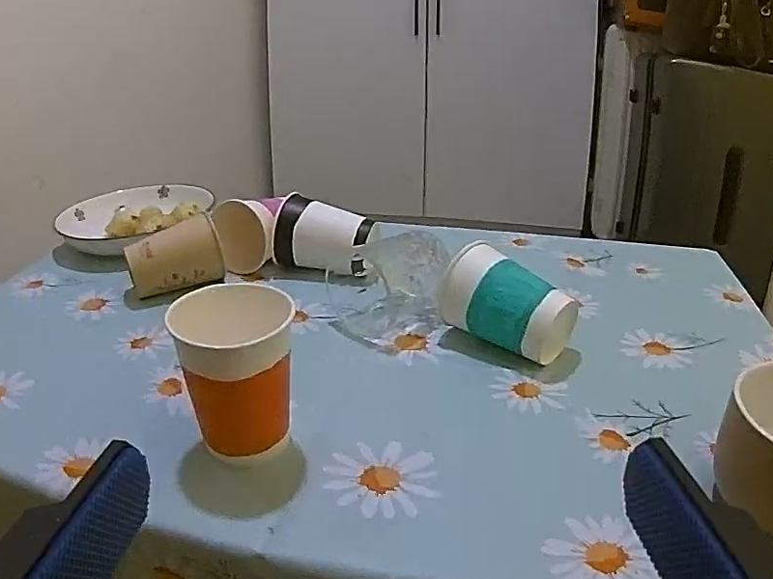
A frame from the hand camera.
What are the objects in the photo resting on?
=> A light blue cloth with a daisy print
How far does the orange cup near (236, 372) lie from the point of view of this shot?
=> I'd estimate 0.295 m.
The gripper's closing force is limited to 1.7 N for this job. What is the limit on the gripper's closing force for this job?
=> 1.7 N
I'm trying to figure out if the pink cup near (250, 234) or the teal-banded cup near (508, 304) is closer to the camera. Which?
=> The teal-banded cup is closest.
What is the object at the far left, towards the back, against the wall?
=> It is a white bowl with some pale pieces in it.
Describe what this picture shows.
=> Several paper cups, some upright and some tipped over, are spread out with a bowl and a clear plastic item in front of a white cabinet.
